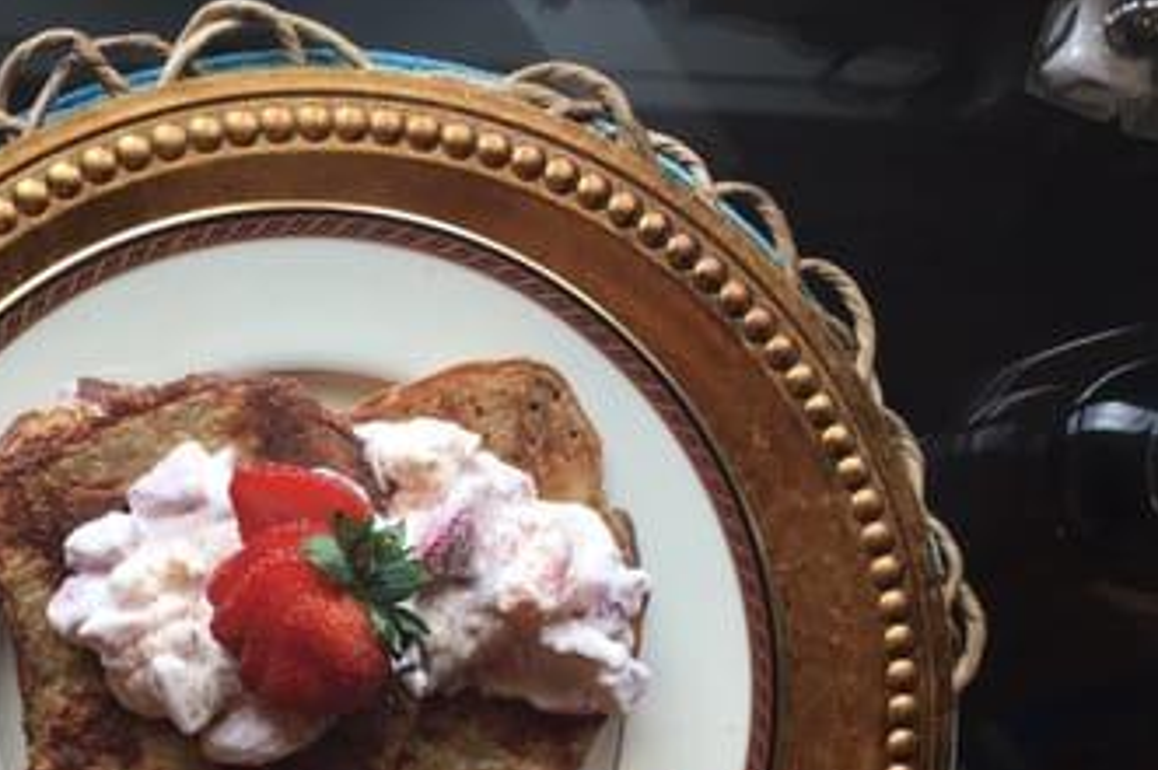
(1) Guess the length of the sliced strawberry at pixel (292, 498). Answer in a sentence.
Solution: End to end, the sliced strawberry at pixel (292, 498) spans about 3.4 cm.
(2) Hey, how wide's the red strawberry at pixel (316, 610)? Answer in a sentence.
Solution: Edge to edge, the red strawberry at pixel (316, 610) spans 4.7 cm.
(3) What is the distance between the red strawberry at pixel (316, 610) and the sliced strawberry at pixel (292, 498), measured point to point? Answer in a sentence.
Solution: Between the red strawberry at pixel (316, 610) and the sliced strawberry at pixel (292, 498), the distance is 3.1 cm.
